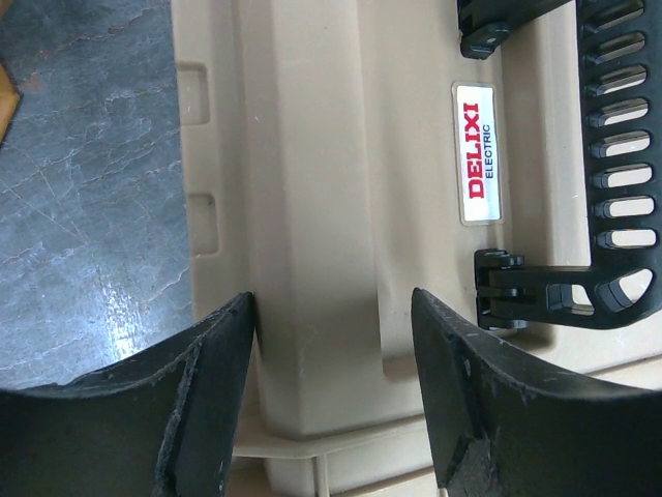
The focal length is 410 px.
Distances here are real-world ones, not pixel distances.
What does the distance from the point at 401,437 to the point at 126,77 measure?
31.7 centimetres

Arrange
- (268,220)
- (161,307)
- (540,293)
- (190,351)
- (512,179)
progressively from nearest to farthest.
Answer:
(190,351) → (268,220) → (540,293) → (512,179) → (161,307)

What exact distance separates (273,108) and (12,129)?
0.862 feet

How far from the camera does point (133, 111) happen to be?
30.9 centimetres

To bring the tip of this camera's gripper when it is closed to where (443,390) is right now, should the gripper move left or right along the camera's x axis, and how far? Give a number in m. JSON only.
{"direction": "right", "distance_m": 0.030}

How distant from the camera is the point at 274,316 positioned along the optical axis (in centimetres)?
13.0

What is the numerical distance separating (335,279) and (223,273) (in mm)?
44

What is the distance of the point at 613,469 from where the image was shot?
4.7cm

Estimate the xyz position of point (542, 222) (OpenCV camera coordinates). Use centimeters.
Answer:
(8.6, -1.2, 16.9)

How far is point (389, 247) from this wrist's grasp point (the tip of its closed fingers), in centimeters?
3.3

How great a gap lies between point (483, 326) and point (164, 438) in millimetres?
136

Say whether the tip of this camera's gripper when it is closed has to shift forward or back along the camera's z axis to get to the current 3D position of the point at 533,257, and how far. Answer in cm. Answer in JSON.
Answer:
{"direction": "forward", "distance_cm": 2.4}

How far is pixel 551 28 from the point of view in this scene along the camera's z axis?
0.547 ft

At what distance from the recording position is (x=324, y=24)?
0.132m

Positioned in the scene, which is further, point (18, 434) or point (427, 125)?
point (427, 125)

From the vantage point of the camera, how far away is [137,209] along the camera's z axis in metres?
0.309

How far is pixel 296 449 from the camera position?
0.126 metres

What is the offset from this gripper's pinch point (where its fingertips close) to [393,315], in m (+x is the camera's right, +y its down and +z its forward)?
(0.024, 0.006, 0.011)

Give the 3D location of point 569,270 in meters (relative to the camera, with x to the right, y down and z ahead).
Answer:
(0.082, 0.007, 0.142)

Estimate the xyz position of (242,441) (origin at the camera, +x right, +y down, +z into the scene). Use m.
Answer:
(-0.031, 0.062, 0.131)

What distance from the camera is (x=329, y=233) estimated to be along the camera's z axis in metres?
0.132

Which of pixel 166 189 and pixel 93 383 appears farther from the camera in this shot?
pixel 166 189

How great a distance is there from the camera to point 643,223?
0.404 feet

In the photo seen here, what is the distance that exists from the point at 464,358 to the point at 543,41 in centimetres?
14.4

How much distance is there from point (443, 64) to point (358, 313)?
114 millimetres

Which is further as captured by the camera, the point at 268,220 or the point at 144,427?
the point at 268,220

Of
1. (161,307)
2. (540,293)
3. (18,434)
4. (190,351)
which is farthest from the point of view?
(161,307)
